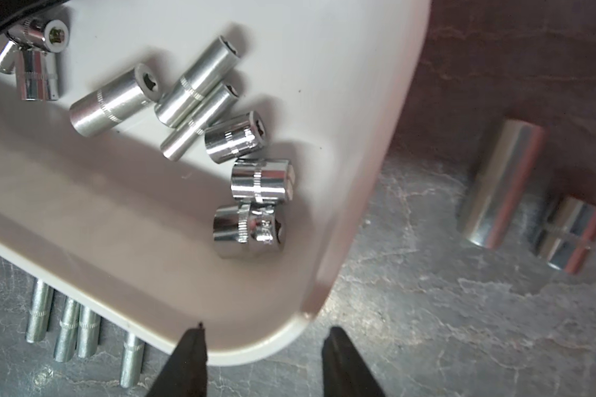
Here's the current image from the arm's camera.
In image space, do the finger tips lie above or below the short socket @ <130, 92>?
Below

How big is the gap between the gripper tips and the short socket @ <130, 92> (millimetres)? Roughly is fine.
Approx. 131mm

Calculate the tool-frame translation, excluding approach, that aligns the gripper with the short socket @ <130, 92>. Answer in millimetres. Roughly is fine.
Left 66mm / up 32mm

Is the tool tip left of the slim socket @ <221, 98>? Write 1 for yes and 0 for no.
0

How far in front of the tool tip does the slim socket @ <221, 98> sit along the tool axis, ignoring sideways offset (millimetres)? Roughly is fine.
Approx. 101mm

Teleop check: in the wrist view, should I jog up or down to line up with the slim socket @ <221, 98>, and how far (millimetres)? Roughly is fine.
Up 32mm

